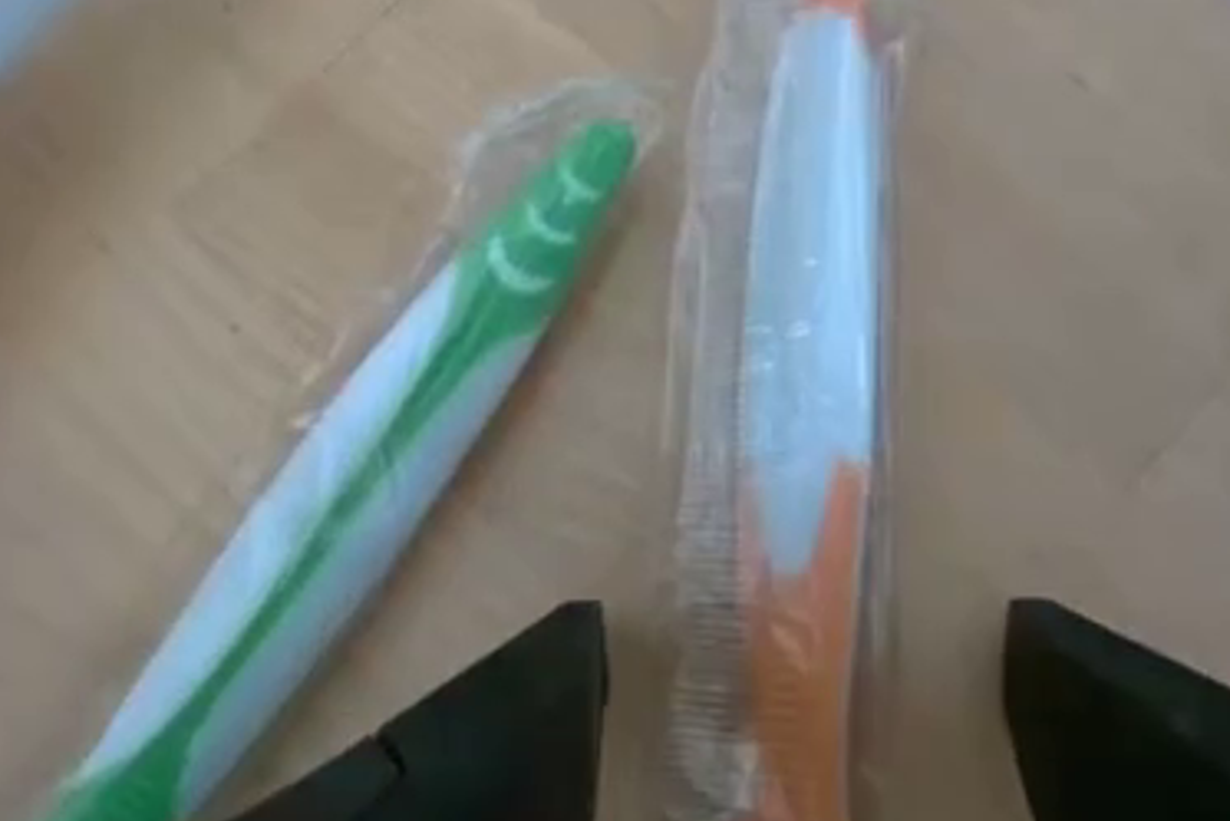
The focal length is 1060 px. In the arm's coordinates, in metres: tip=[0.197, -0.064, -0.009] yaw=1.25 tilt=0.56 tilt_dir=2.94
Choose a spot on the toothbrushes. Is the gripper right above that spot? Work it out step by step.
Toothbrushes: at (776, 423)
Going straight down, the gripper lands at: (800, 639)
Offset right in the picture: about -0.002 m
Offset up in the picture: about 0.022 m
Picture right, in the arm's axes = (cos(yaw), sin(yaw)) = (cos(1.25), sin(1.25)) = (0.315, 0.949)
Picture up, in the arm's axes = (-sin(yaw), cos(yaw)) = (-0.949, 0.315)
Move = offset right * picture right + offset up * picture up = -0.002 * (0.315, 0.949) + 0.022 * (-0.949, 0.315) = (-0.022, 0.005) m
Goal = tip + move = (0.197, -0.064) + (-0.022, 0.005) = (0.175, -0.059) m
Distance to move = sqrt((-0.022)^2 + 0.005^2) = 0.023 m
Lined up (within 0.02 m)? 0.023 >= 0.02, so no
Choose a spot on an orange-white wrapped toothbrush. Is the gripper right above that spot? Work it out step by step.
Orange-white wrapped toothbrush: at (799, 357)
Going straight down, the gripper lands at: (800, 639)
Offset right in the picture: about 0.000 m
Offset up in the picture: about 0.028 m
Picture right, in the arm's axes = (cos(yaw), sin(yaw)) = (cos(1.25), sin(1.25)) = (0.315, 0.949)
Picture up, in the arm's axes = (-sin(yaw), cos(yaw)) = (-0.949, 0.315)
Move = offset right * picture right + offset up * picture up = 0.000 * (0.315, 0.949) + 0.028 * (-0.949, 0.315) = (-0.027, 0.009) m
Goal = tip + move = (0.197, -0.064) + (-0.027, 0.009) = (0.170, -0.055) m
Distance to move = sqrt((-0.027)^2 + 0.009^2) = 0.028 m
Lined up (within 0.02 m)? 0.028 >= 0.02, so no
